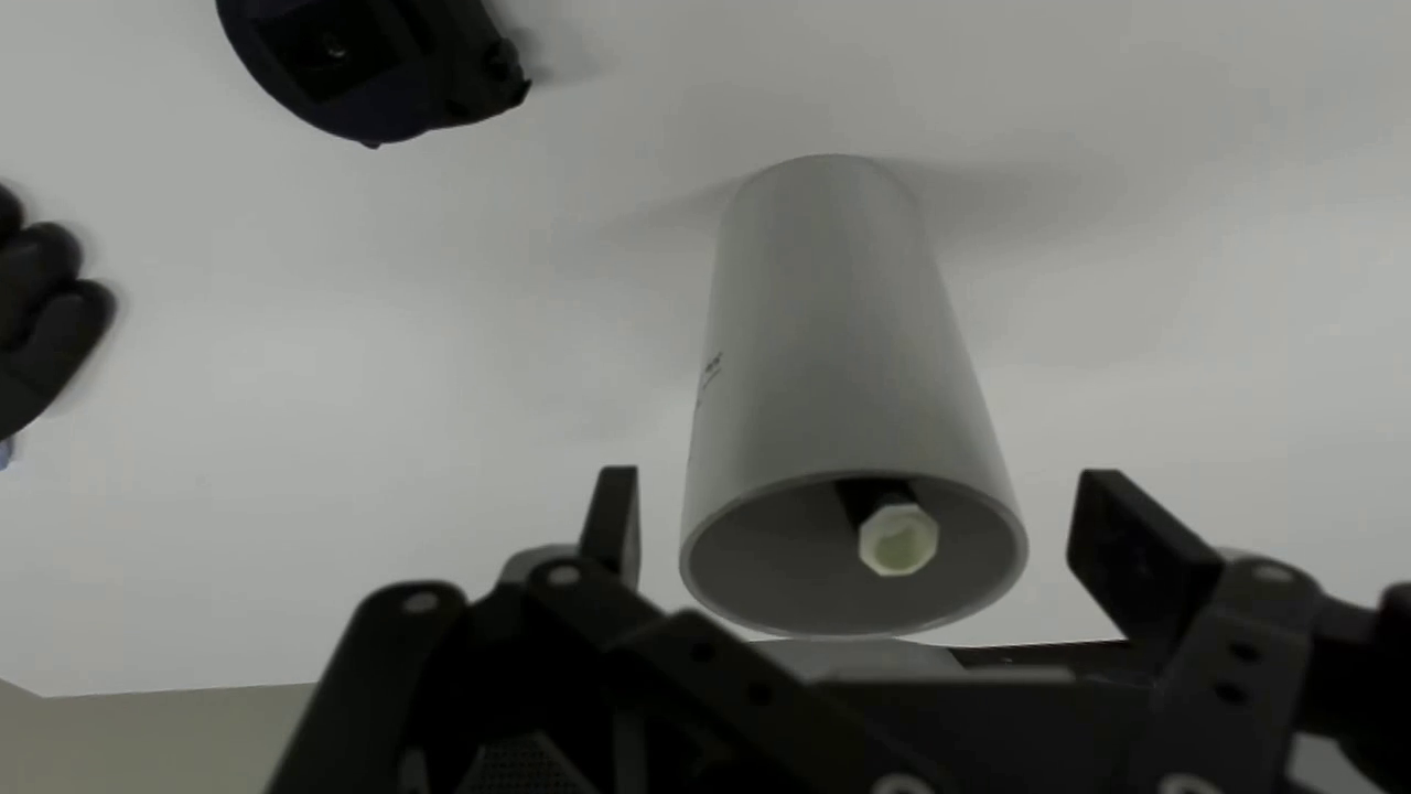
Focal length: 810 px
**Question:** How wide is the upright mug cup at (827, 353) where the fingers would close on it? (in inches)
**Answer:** About 3.0 inches across.

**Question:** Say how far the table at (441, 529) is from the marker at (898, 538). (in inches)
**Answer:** Somewhere around 13.3 inches.

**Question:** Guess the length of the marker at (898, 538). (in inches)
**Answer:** It's about 0.8 inches long.

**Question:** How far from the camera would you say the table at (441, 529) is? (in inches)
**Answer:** Roughly 17.5 inches.

